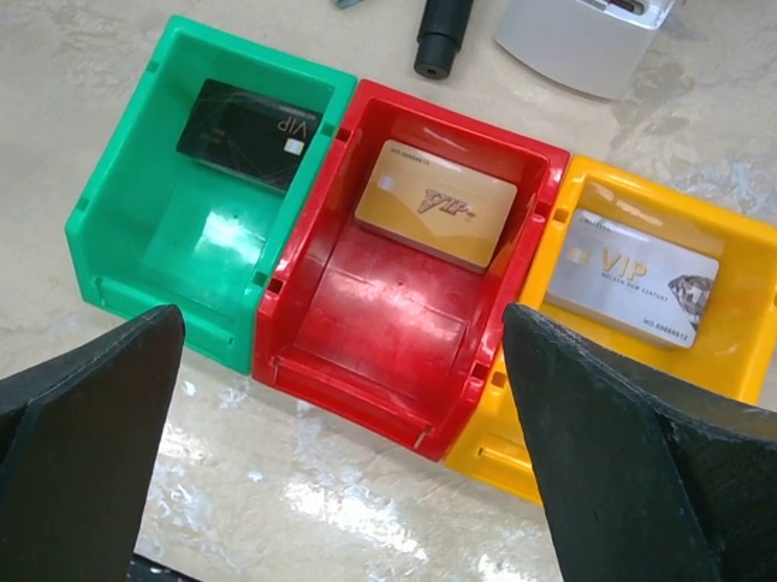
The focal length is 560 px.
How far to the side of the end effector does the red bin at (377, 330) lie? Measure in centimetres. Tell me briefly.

Around 2.2 centimeters right.

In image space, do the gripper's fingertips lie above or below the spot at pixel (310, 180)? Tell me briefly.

In the photo, the gripper's fingertips are below the spot at pixel (310, 180).

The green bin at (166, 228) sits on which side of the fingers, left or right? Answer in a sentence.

That's left.

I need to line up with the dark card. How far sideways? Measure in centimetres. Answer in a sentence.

It comes to 6.4 centimeters left.

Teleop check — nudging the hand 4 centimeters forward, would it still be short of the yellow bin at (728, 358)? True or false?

true

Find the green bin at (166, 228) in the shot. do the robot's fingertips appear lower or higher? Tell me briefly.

In the shot, the robot's fingertips appear lower than the green bin at (166, 228).

